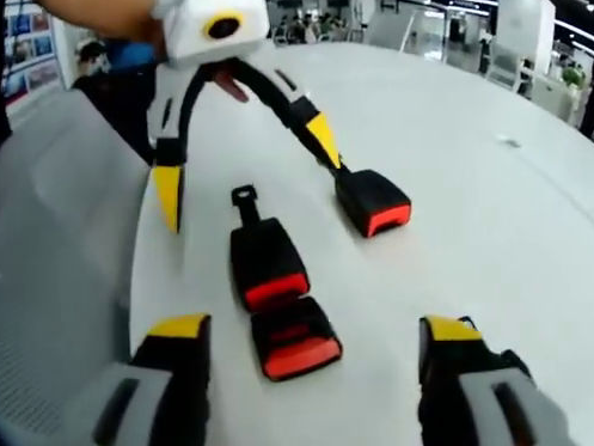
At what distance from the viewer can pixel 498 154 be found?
0.996ft

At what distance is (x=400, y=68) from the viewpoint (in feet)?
2.383

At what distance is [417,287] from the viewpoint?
18.1 centimetres

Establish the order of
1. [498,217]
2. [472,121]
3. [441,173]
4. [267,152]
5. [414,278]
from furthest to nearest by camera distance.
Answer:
[472,121] > [267,152] > [441,173] > [498,217] > [414,278]

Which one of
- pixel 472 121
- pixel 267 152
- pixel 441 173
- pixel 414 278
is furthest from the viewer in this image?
pixel 472 121

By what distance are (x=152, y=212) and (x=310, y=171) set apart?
20.6 cm

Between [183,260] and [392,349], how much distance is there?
0.196 metres

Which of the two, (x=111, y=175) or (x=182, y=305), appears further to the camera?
(x=111, y=175)

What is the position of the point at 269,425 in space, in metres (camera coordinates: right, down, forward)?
(-0.018, 0.130, 0.122)

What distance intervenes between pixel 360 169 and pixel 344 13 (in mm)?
6217

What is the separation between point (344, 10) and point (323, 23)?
738 mm

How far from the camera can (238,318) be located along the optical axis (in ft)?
0.591

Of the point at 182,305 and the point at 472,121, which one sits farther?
the point at 472,121

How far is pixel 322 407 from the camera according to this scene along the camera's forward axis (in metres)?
0.129

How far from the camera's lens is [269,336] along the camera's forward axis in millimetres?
141

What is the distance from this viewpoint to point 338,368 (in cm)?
14.7

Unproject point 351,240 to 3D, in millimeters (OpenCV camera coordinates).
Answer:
(49, 16, 222)

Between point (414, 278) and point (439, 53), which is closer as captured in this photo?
point (414, 278)

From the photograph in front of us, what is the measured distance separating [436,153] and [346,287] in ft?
0.824

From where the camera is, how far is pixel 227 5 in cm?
11.2

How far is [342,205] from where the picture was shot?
9.80 inches

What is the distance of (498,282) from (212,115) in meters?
0.577

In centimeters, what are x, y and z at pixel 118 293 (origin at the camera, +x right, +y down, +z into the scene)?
(-18.6, 7.6, 20.8)
